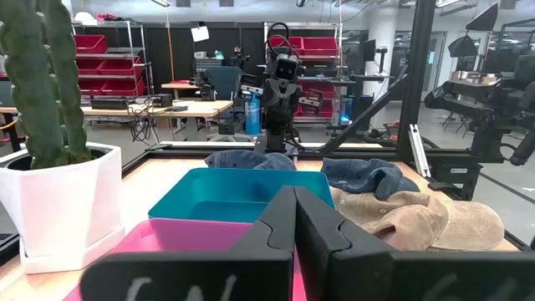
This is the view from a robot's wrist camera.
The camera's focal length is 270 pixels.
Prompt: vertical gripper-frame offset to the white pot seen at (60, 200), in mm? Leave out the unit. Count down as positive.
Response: +112

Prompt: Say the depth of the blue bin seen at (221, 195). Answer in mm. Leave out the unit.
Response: 518

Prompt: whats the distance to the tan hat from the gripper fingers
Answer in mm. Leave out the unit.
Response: 291

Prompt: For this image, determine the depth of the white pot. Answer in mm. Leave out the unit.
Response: 330

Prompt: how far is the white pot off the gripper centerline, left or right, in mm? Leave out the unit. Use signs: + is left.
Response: +269

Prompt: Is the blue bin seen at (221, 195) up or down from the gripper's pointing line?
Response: down

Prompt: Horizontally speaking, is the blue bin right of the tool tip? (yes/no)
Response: no

